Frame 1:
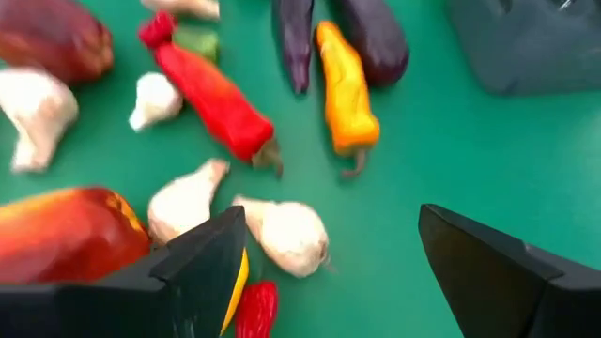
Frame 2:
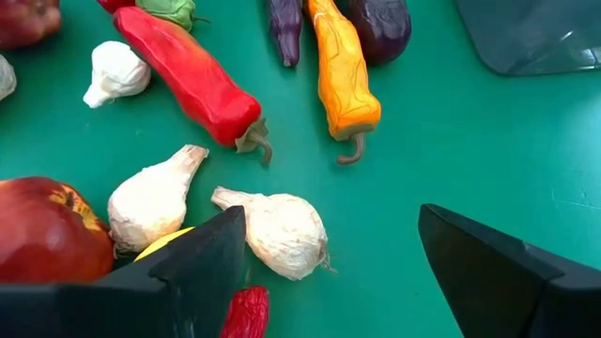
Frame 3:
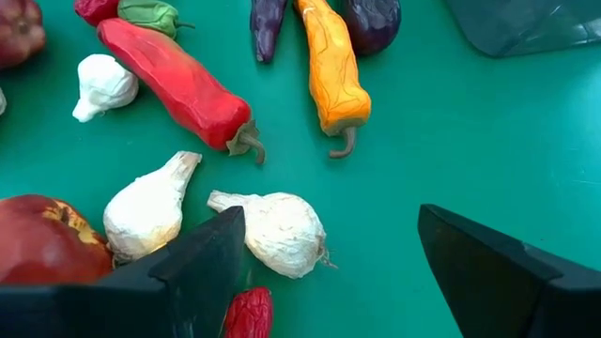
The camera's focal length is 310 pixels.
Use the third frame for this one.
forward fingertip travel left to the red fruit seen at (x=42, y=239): 0.5 centimetres
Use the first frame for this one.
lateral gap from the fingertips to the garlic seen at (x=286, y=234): left: 1.9 centimetres
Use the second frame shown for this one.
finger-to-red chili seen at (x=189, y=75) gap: 13.5 centimetres
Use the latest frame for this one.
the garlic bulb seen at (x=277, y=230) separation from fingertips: 4.9 centimetres
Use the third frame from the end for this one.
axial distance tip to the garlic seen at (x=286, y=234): 6.0 centimetres
